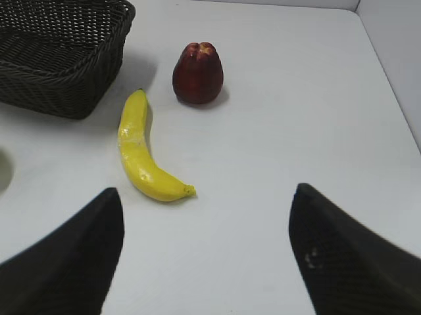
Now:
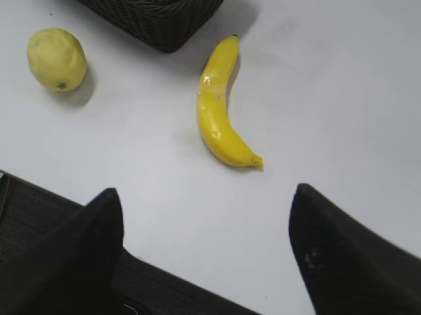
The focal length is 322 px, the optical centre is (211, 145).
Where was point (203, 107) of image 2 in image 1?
[127, 157]
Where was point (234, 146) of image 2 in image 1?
[165, 182]
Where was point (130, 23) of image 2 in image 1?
[36, 101]
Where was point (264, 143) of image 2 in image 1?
[192, 173]
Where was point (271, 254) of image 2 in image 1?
[226, 269]
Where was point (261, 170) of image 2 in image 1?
[195, 197]
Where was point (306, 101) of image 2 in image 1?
[218, 128]
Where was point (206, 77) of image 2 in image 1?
[123, 130]
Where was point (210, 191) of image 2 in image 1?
[154, 231]
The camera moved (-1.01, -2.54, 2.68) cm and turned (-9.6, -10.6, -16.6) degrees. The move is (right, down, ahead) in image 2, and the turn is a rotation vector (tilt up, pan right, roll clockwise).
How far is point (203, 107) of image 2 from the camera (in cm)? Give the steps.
In image 1: (127, 157)
Lens distortion: small
Corrected for the turn = (127, 157) rotated by (9.6, 10.6, 16.6) degrees = (195, 88)
Shift in y = 88 − 107 = -19 px
Pixels from centre = 88 − 145 = -57 px
Depth = (focal length × move down − pixels from centre × move ahead) / shift = (322 × (-2.54) − (-57) × 2.68) / (-19) = (-817.88 − (-152.76)) / (-19) = -665.12 / (-19) = 35.0 cm
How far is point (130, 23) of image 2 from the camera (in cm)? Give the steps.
In image 1: (36, 101)
Lens distortion: small
Corrected for the turn = (36, 101) rotated by (9.6, 10.6, 16.6) degrees = (126, 11)
Shift in y = 11 − 23 = -12 px
Pixels from centre = 11 − 145 = -134 px
Depth = (focal length × move down − pixels from centre × move ahead) / shift = (322 × (-2.54) − (-134) × 2.68) / (-12) = (-817.88 − (-359.12)) / (-12) = -458.76 / (-12) = 38.2 cm
